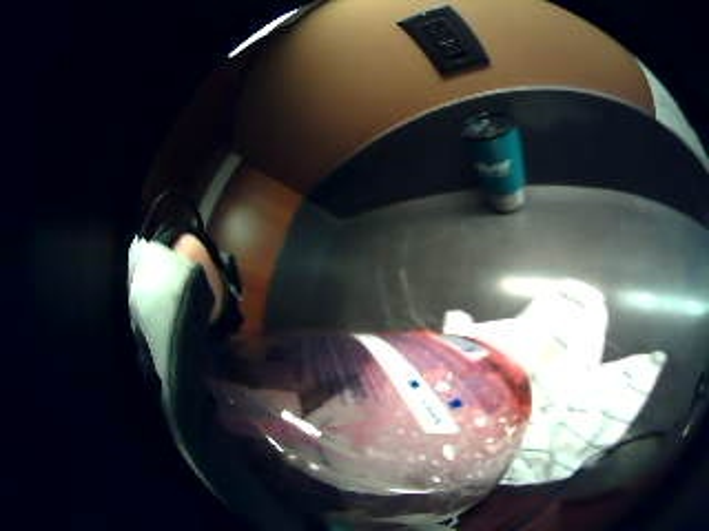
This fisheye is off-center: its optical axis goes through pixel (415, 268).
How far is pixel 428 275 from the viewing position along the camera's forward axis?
408 mm

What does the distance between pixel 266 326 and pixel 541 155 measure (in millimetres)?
1013

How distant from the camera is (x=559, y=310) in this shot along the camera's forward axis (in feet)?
0.676

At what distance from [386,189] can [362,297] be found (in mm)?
337

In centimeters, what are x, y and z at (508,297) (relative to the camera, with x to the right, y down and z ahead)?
(15.8, 5.1, 28.2)

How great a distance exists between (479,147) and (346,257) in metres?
0.587

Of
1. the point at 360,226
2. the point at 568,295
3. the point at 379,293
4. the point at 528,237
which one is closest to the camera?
the point at 568,295

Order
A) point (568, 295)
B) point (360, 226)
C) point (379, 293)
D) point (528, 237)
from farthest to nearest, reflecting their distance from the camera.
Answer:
point (360, 226) → point (379, 293) → point (528, 237) → point (568, 295)

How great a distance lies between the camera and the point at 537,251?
27.8 centimetres

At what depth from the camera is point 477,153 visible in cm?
24.8

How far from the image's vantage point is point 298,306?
63.6cm

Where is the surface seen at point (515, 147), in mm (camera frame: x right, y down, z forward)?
(161, -196, 222)

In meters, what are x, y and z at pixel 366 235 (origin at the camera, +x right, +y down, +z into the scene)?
(-0.178, -0.117, 0.638)

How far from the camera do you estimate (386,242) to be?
1.830 ft

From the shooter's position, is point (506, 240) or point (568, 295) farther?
point (506, 240)

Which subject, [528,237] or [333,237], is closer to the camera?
[528,237]

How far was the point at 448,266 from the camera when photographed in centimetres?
38.3

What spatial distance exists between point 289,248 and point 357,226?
12.06 inches

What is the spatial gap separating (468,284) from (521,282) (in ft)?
0.333

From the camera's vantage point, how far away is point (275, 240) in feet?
1.930

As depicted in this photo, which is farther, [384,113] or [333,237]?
[333,237]

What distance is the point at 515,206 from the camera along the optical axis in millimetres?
321

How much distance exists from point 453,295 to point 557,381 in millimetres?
244
